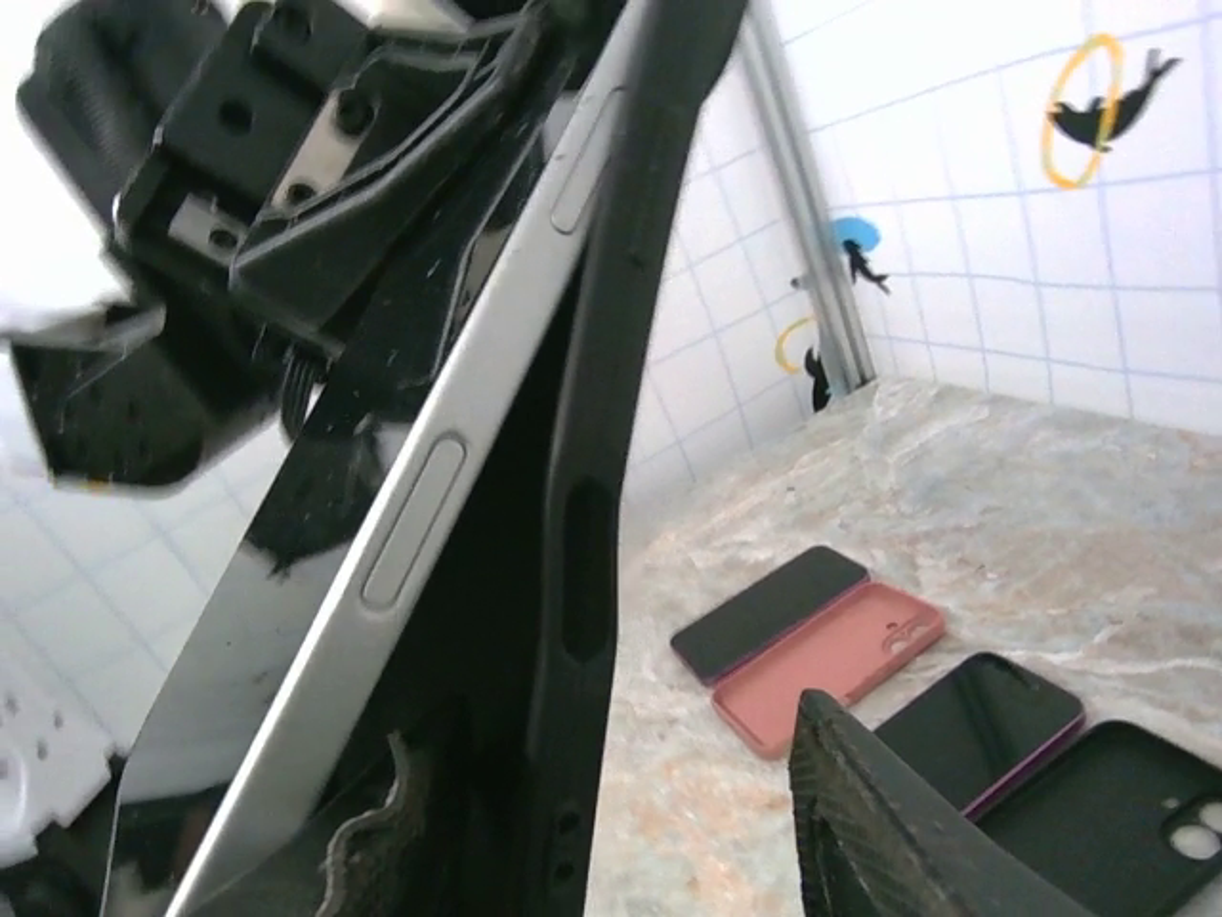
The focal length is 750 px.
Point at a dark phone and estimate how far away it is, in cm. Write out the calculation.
Position in the image: (768, 610)
Endpoints: (688, 664), (844, 556)
Span in pixels = sqrt((844 - 688)^2 + (664 - 556)^2) = 190 px
Real span: about 14.5 cm
Distance from the camera = focal length * real span / span in pixels = 750 * 14.5 / 190 = 57.2 cm
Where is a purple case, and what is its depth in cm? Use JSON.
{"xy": [972, 723], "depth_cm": 39.4}
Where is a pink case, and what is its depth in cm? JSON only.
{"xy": [842, 671], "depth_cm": 46.9}
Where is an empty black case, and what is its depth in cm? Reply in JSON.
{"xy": [1127, 822], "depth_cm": 32.5}
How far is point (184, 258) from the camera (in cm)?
16.1
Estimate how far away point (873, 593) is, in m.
0.521
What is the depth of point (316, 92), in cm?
16.1
